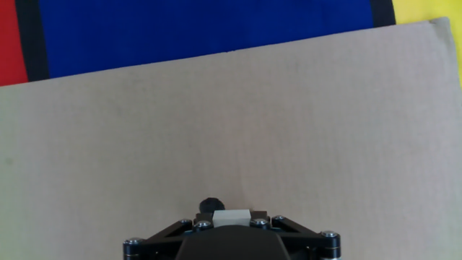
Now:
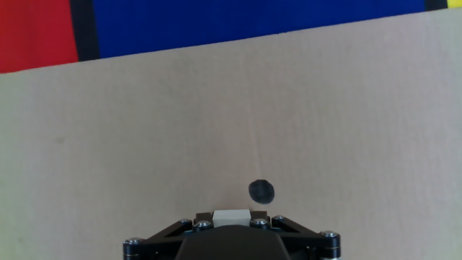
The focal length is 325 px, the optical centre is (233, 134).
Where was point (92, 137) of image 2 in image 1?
[41, 158]
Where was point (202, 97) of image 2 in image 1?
[152, 116]
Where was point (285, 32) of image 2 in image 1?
[235, 50]
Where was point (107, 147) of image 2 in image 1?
[57, 168]
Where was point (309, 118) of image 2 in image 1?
[260, 135]
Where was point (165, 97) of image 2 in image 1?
[115, 116]
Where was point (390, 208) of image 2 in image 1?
[342, 224]
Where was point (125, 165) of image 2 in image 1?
[74, 185]
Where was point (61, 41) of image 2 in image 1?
[11, 61]
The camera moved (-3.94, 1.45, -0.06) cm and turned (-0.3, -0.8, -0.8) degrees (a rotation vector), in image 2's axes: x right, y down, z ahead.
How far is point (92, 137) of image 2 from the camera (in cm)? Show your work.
Same point in image 1: (41, 158)
Lens distortion: small
Without the rotation = (41, 158) rotated by (0.3, 0.8, 0.8) degrees = (47, 153)
Parallax in x = 47 − 92 = -45 px
Pixels from centre = 47 − 233 = -186 px
Depth = (focal length × move right − pixels from centre × move ahead) / parallax = (325 × (-3.94) − (-186) × (-0.06)) / (-45) = (-1280.5 − 11.16) / (-45) = -1291.66 / (-45) = 28.7 cm
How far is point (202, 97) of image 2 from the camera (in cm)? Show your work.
Same point in image 1: (152, 116)
Lens distortion: small
Without the rotation = (152, 116) rotated by (0.3, 0.8, 0.8) degrees = (157, 113)
Parallax in x = 157 − 202 = -45 px
Pixels from centre = 157 − 233 = -76 px
Depth = (focal length × move right − pixels from centre × move ahead) / parallax = (325 × (-3.94) − (-76) × (-0.06)) / (-45) = (-1280.5 − 4.56) / (-45) = -1285.06 / (-45) = 28.6 cm
